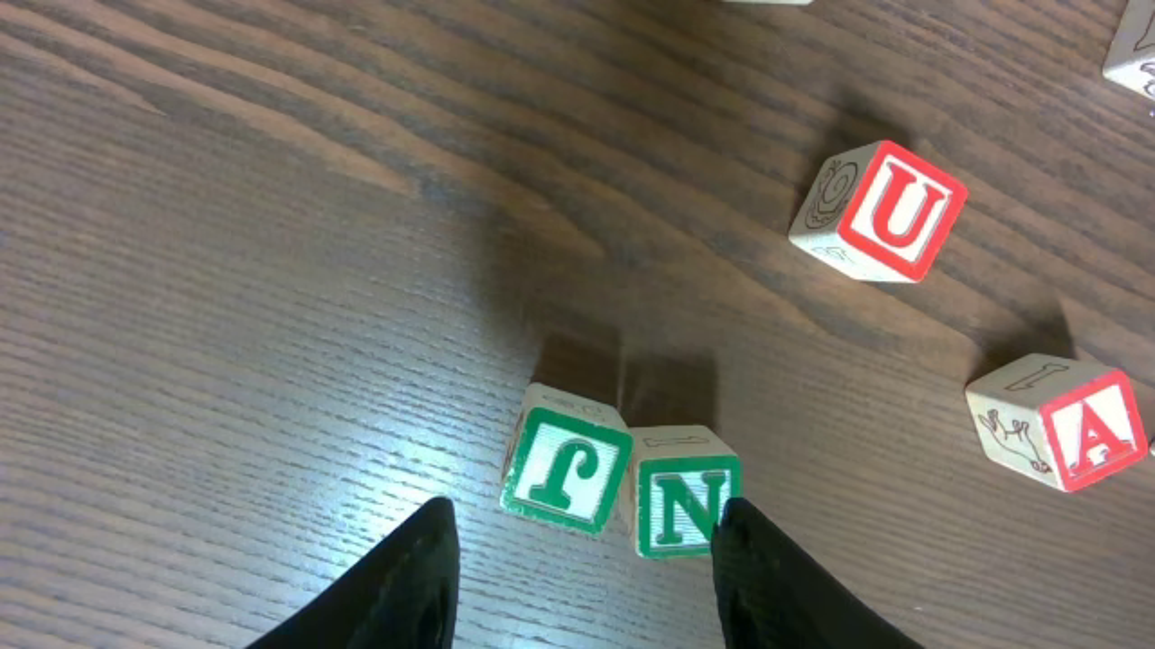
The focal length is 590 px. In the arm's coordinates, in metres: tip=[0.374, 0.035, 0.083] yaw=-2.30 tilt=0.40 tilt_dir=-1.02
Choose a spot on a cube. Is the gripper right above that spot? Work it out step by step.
Cube: pixel (571, 444)
Going straight down, the gripper lands at: (549, 435)
Gap right in the image ≈ 0.005 m
Gap up in the image ≈ -0.003 m
Image right, in the arm's axes = (cos(yaw), sin(yaw)) = (cos(-2.30), sin(-2.30)) = (-0.666, -0.746)
Image up, in the arm's axes = (-sin(yaw), cos(yaw)) = (0.746, -0.666)
Move = gap right · image right + gap up · image up = 0.005 · (-0.666, -0.746) + (-0.003) · (0.746, -0.666) = (-0.006, -0.002) m
Goal = tip + move = (0.374, 0.035) + (-0.006, -0.002) = (0.368, 0.033) m
Distance to move = √((-0.006)² + (-0.002)²) = 0.006 m
Lined up (within 0.02 m)? 0.006 < 0.02, so yes
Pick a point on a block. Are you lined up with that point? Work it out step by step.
Block: pixel (885, 204)
Going straight down, the gripper lands at: (549, 435)
Gap right in the image ≈ 0.091 m
Gap up in the image ≈ 0.063 m
Image right, in the arm's axes = (cos(yaw), sin(yaw)) = (cos(-2.30), sin(-2.30)) = (-0.666, -0.746)
Image up, in the arm's axes = (-sin(yaw), cos(yaw)) = (0.746, -0.666)
Move = gap right · image right + gap up · image up = 0.091 · (-0.666, -0.746) + 0.063 · (0.746, -0.666) = (-0.014, -0.110) m
Goal = tip + move = (0.374, 0.035) + (-0.014, -0.110) = (0.360, -0.075) m
Distance to move = √((-0.014)² + (-0.110)²) = 0.111 m
Lined up (within 0.02 m)? 0.111 ≥ 0.02, so no
